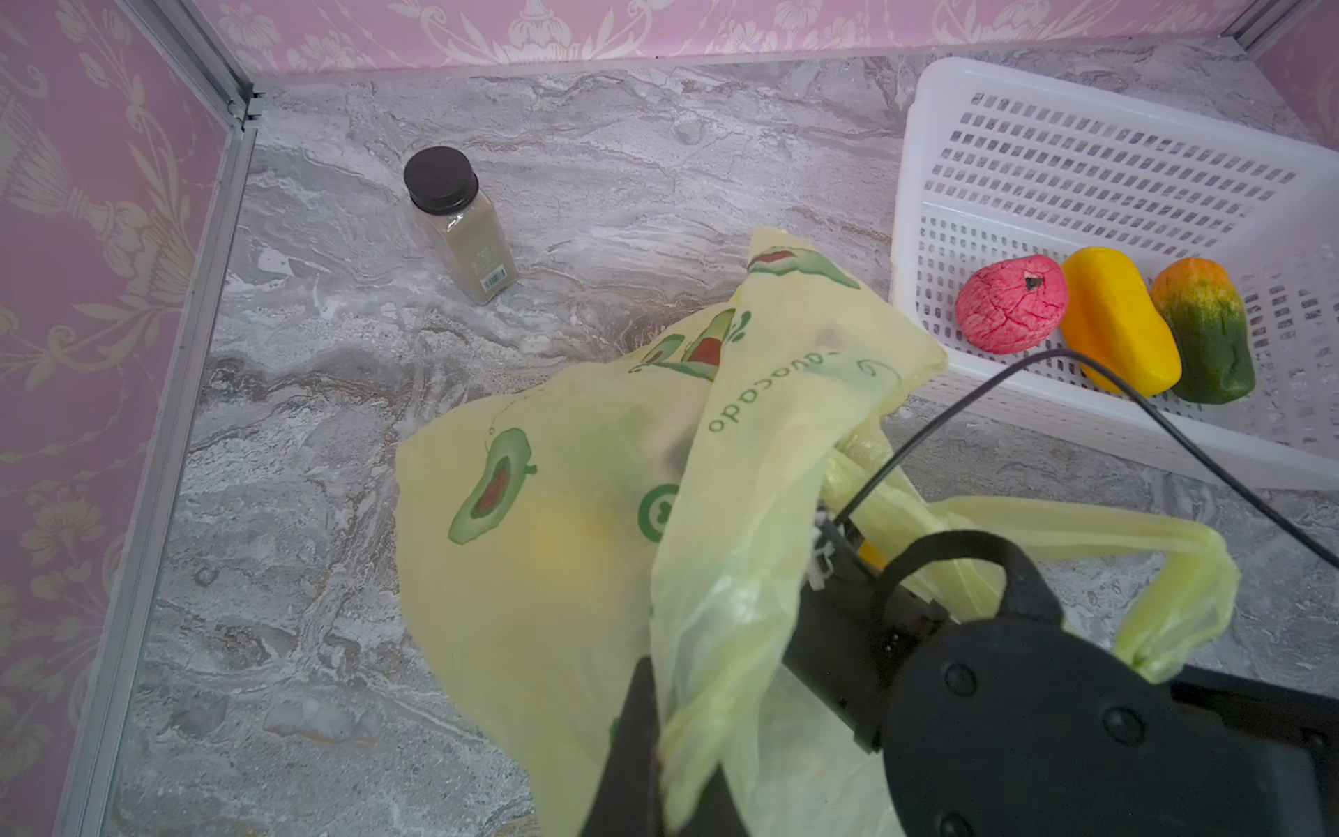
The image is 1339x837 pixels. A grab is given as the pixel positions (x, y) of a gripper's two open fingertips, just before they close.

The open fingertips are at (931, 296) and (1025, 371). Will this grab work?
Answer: No

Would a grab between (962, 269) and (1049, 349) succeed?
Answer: Yes

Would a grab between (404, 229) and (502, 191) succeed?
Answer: Yes

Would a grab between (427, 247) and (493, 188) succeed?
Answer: Yes

